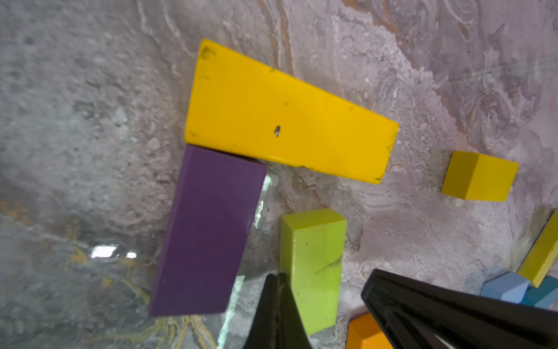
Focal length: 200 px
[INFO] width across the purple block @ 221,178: 0.028 m.
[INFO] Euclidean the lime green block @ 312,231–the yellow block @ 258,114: 0.054 m.
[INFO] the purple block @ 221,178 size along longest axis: 0.059 m.
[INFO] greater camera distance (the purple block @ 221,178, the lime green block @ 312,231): The lime green block.
